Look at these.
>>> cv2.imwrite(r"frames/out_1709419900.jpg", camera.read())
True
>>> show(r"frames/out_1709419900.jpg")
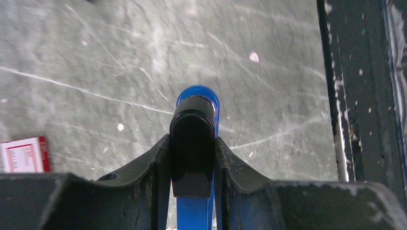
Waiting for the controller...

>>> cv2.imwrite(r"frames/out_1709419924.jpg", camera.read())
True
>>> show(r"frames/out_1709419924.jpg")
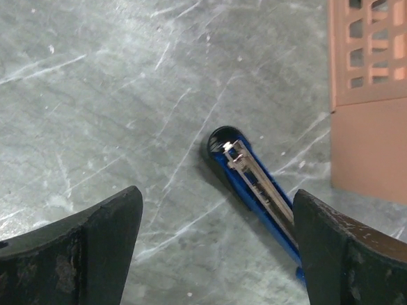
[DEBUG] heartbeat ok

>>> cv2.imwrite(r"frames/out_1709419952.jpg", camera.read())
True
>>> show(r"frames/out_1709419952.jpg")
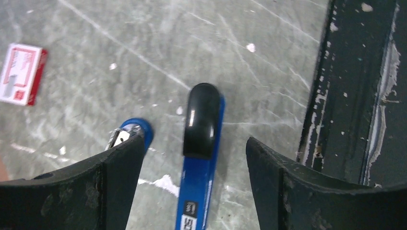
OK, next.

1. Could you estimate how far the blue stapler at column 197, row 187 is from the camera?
0.180 m.
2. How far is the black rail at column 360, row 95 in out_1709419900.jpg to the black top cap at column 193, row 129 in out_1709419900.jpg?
0.193 m.
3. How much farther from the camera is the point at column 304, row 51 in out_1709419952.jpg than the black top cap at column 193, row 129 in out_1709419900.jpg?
0.096 m.
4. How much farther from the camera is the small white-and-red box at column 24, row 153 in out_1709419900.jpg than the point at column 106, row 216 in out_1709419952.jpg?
0.119 m.
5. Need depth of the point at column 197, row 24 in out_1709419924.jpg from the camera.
0.206 m.
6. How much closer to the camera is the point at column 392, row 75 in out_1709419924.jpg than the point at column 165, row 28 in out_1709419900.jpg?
0.035 m.
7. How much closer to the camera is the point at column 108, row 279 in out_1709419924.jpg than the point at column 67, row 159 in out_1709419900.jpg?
0.111 m.
